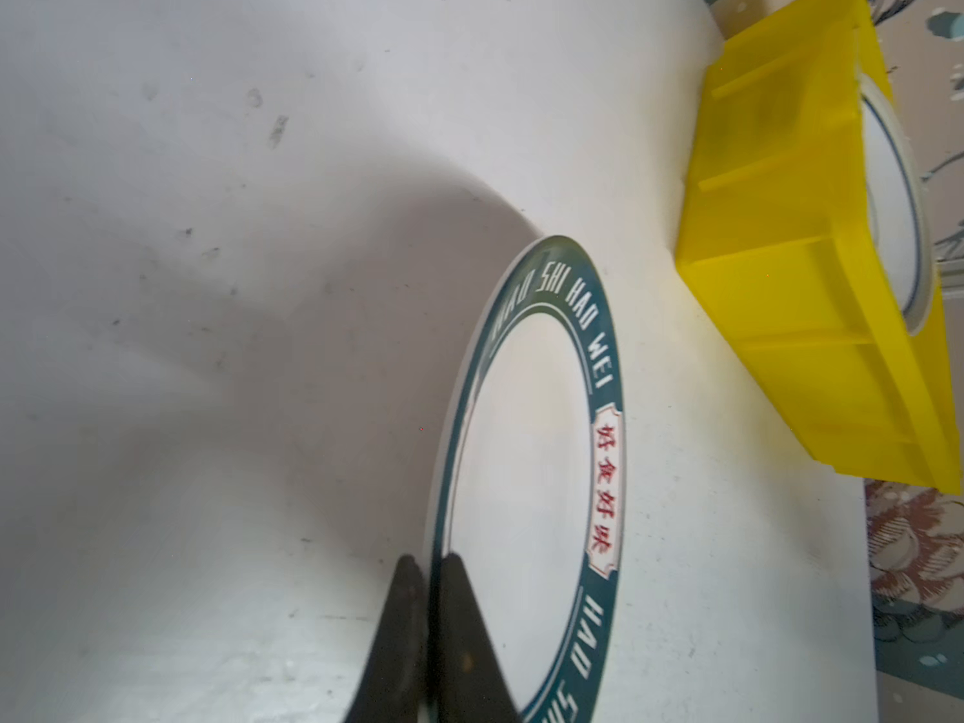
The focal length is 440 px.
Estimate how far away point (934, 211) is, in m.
0.57
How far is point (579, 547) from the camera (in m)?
0.20
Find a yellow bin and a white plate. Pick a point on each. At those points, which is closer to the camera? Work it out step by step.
Yellow bin: at (779, 264), depth ~ 26.0 cm
White plate: at (895, 202), depth ~ 36.2 cm
Compare the depths: 26.0 < 36.2
Closer: yellow bin
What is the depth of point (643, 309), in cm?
27.1
